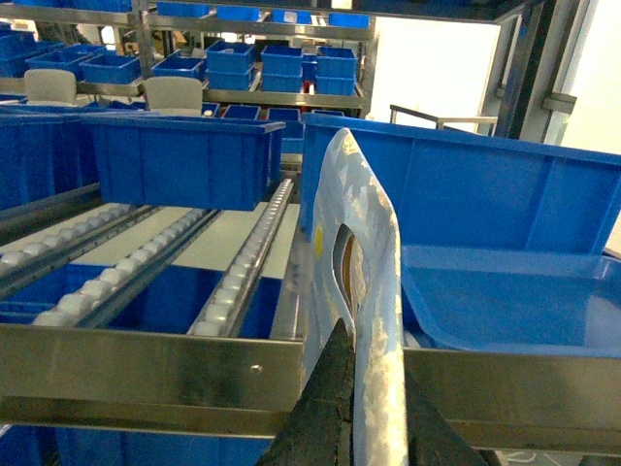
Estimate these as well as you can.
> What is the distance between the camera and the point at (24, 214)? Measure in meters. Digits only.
0.622
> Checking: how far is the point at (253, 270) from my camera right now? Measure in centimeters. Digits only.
51.7
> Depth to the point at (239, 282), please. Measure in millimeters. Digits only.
476
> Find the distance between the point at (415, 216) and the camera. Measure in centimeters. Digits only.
50.7
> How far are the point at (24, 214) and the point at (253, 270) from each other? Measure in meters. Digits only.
0.411
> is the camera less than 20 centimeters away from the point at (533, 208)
No
